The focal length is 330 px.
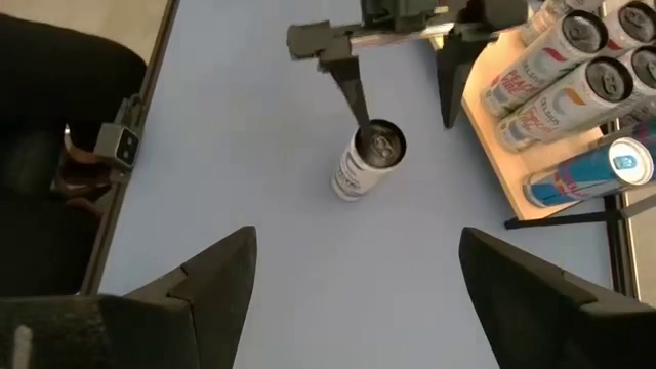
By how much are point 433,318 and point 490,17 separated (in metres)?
0.357

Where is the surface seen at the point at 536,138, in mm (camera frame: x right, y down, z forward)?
(266, -63, 431)

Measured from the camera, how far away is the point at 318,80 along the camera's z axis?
1.660 ft

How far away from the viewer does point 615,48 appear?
364mm

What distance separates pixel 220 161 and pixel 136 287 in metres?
0.185

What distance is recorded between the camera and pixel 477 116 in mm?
490

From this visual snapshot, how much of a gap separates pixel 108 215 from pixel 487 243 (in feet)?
1.498

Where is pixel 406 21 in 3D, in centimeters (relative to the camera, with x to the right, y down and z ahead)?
(5.6, -12.7, 25.3)

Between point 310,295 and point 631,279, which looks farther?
point 631,279

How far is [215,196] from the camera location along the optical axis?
1.448 ft

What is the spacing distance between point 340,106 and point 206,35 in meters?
0.230

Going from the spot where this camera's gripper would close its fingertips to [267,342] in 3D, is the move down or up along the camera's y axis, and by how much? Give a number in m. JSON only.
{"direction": "down", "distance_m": 0.171}

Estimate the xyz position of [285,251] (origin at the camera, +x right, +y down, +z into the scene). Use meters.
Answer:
(-0.063, 0.085, 0.436)

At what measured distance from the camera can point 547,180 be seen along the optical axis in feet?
1.400

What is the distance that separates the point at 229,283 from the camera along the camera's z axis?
8.0 centimetres

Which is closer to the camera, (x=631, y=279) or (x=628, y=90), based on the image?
(x=628, y=90)

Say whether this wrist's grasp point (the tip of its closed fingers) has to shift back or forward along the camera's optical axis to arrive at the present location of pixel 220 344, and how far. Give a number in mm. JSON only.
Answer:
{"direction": "back", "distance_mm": 32}

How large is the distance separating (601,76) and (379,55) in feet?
0.969

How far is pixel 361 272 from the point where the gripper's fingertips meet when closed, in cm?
35.1

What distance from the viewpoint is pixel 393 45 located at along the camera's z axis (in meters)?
0.542

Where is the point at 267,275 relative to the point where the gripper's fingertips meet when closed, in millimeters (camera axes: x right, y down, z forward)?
(-95, 95, 314)

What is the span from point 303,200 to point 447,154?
23.1 cm

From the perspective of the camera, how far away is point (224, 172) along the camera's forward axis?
0.451 metres

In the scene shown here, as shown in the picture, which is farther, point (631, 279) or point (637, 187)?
point (631, 279)

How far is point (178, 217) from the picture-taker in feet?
1.397
